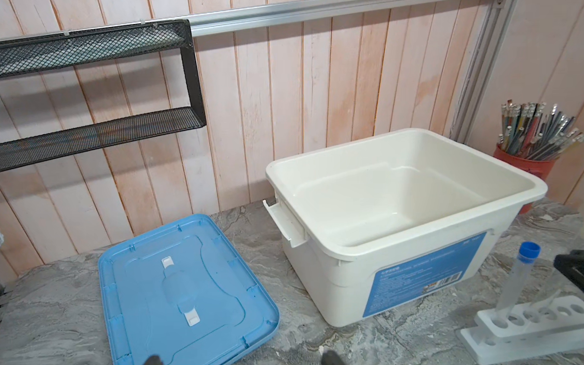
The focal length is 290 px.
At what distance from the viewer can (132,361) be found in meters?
0.370

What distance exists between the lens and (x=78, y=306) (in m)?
0.443

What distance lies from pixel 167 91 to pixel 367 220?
1.538 feet

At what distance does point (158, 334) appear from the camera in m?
0.406

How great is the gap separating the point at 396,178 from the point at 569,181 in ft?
1.368

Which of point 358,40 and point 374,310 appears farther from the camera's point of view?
point 358,40

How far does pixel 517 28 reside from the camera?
784 millimetres

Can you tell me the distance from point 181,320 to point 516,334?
0.457m

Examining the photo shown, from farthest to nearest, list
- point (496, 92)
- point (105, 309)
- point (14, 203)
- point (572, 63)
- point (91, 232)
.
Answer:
1. point (496, 92)
2. point (572, 63)
3. point (91, 232)
4. point (14, 203)
5. point (105, 309)

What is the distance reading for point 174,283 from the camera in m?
0.487

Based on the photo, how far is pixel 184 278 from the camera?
0.496 meters

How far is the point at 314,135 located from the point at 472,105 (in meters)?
0.458

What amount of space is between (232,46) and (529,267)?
0.531 m

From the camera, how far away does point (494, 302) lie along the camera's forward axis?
500mm

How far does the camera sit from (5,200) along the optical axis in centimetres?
44.6

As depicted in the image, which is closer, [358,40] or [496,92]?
[358,40]

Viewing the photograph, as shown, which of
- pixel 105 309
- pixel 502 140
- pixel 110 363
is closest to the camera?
pixel 110 363

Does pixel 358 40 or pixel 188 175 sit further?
pixel 358 40

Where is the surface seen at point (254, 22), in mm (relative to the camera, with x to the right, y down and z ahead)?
(-70, -253, 508)

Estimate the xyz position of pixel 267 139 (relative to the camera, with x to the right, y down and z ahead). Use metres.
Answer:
(-0.062, -0.090, 0.666)

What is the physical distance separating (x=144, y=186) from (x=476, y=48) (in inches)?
33.96

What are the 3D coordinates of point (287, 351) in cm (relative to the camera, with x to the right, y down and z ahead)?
(-0.9, 22.8, 40.8)

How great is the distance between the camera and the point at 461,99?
894 millimetres
